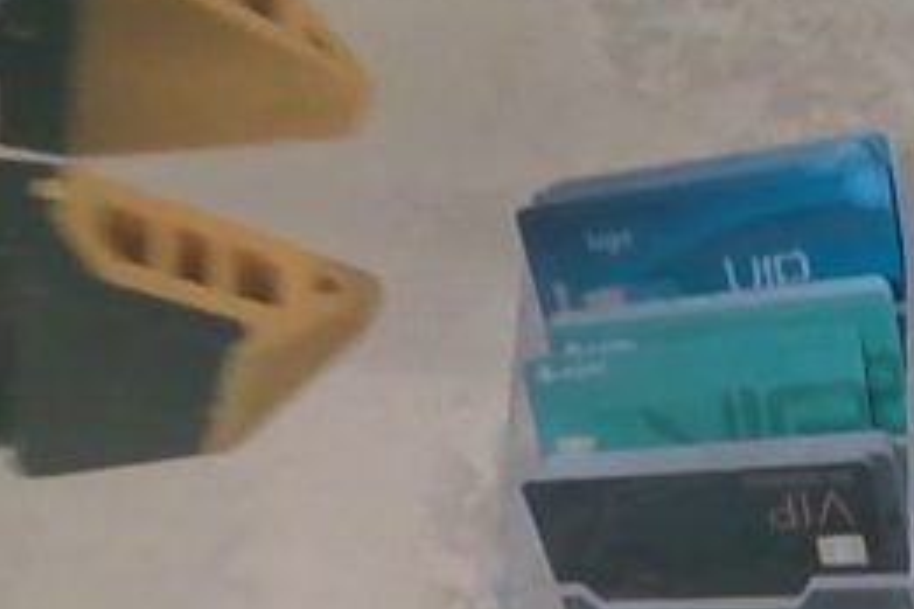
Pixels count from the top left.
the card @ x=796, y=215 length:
9 centimetres.
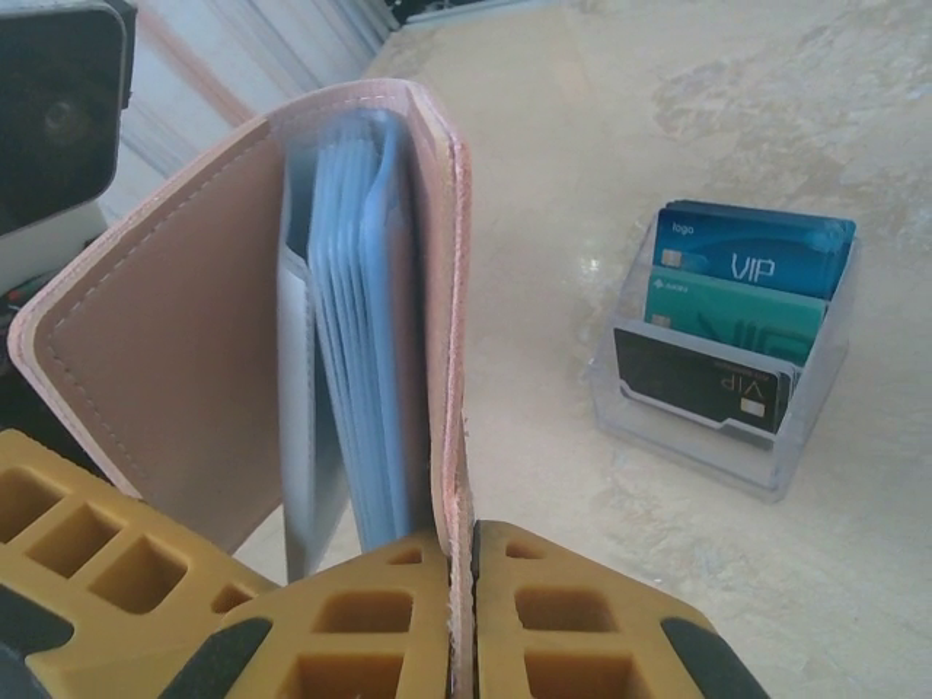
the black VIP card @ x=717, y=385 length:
9 centimetres.
